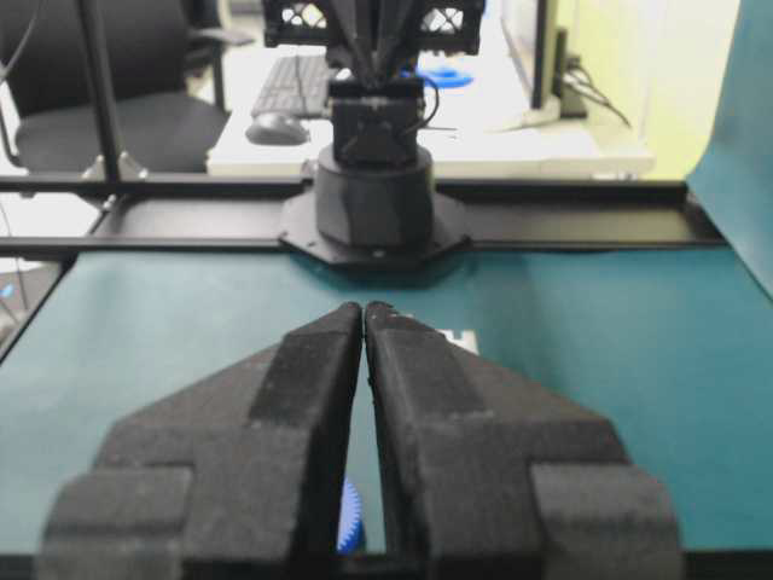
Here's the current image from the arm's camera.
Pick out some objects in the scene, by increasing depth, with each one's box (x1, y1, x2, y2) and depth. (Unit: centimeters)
- black computer mouse: [246, 112, 309, 146], 113.9 cm
- black keyboard: [252, 56, 335, 118], 137.8 cm
- black office chair: [0, 0, 229, 173], 186.3 cm

